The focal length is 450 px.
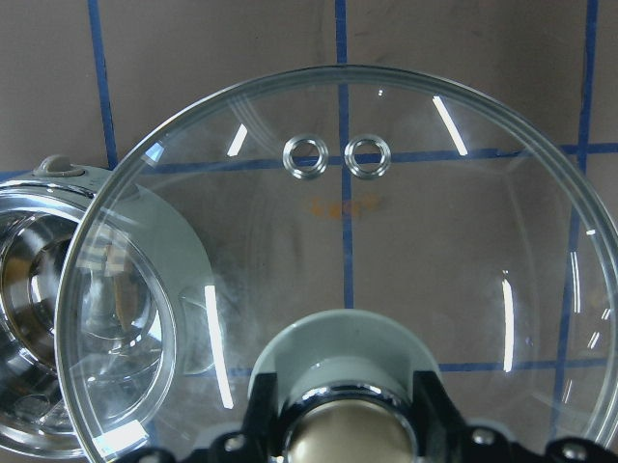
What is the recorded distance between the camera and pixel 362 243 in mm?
458

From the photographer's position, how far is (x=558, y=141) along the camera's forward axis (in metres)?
0.446

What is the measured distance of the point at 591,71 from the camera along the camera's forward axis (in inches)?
16.90

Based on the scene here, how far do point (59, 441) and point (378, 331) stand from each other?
393mm

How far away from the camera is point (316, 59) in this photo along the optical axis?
43.7 cm

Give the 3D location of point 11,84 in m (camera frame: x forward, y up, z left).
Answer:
(0.453, 0.148, 0.311)

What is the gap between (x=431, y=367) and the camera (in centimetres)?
15.2

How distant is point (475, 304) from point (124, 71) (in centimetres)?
42.7

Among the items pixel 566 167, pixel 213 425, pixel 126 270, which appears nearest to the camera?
pixel 566 167

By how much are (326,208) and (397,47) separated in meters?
0.170

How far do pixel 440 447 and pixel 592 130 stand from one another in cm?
42.9

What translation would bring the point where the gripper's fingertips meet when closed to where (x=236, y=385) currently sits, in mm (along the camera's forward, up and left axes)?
(115, -37, 59)

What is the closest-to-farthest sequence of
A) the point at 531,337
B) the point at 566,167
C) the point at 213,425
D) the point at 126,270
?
the point at 566,167 → the point at 126,270 → the point at 213,425 → the point at 531,337

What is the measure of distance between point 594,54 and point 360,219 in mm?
274

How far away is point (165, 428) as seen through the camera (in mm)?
232

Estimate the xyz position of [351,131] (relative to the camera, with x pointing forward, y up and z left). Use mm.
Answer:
(398, 86, -33)

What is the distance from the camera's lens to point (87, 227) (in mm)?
177

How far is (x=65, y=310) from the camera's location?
0.609ft

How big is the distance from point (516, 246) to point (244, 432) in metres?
0.360

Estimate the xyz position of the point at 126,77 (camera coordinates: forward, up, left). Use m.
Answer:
(0.447, 0.152, 0.189)

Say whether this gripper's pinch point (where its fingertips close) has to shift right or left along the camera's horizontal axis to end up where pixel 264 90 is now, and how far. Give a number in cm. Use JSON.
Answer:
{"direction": "left", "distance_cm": 3.1}

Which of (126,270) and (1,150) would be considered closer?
(126,270)

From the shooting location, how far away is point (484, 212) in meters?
0.437

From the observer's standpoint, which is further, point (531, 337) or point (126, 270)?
point (531, 337)

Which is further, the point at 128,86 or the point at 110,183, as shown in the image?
the point at 128,86

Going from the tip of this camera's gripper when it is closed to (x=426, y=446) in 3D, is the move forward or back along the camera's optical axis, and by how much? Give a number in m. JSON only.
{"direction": "back", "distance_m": 0.020}

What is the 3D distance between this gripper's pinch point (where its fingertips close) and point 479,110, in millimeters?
118
